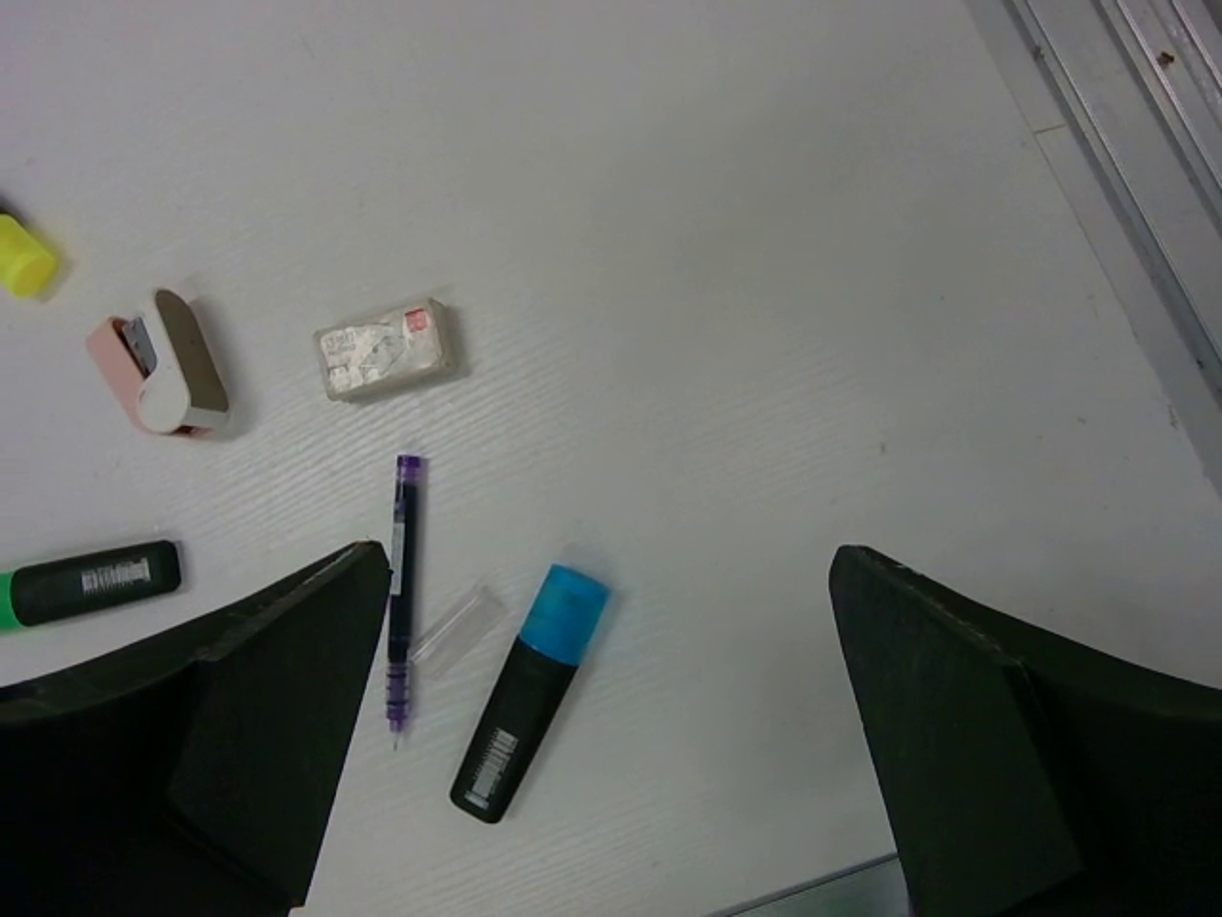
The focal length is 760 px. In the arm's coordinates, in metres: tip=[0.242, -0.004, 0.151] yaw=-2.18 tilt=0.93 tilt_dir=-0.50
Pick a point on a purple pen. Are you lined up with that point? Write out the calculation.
Purple pen: pixel (409, 469)
Where the gripper would land, going straight down: (670, 533)
Offset right in the image ≈ -0.109 m
Offset up in the image ≈ 0.028 m
Image right, in the arm's axes = (cos(yaw), sin(yaw)) = (cos(-2.18), sin(-2.18)) = (-0.572, -0.820)
Image up, in the arm's axes = (-sin(yaw), cos(yaw)) = (0.820, -0.572)
Move = offset right * image right + offset up * image up = -0.109 * (-0.572, -0.820) + 0.028 * (0.820, -0.572) = (0.085, 0.073) m
Goal = tip + move = (0.242, -0.004) + (0.085, 0.073) = (0.327, 0.069) m
Distance to move = sqrt(0.085^2 + 0.073^2) = 0.112 m
Lined up (within 0.02 m)? 0.112 >= 0.02, so no
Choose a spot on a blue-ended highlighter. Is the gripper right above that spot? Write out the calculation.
Blue-ended highlighter: pixel (545, 658)
Where the gripper would land, going straight down: (670, 533)
Offset right in the image ≈ -0.048 m
Offset up in the image ≈ -0.047 m
Image right, in the arm's axes = (cos(yaw), sin(yaw)) = (cos(-2.18), sin(-2.18)) = (-0.572, -0.820)
Image up, in the arm's axes = (-sin(yaw), cos(yaw)) = (0.820, -0.572)
Move = offset right * image right + offset up * image up = -0.048 * (-0.572, -0.820) + (-0.047) * (0.820, -0.572) = (-0.011, 0.066) m
Goal = tip + move = (0.242, -0.004) + (-0.011, 0.066) = (0.231, 0.062) m
Distance to move = sqrt((-0.011)^2 + 0.066^2) = 0.067 m
Lined up (within 0.02 m)? 0.067 >= 0.02, so no
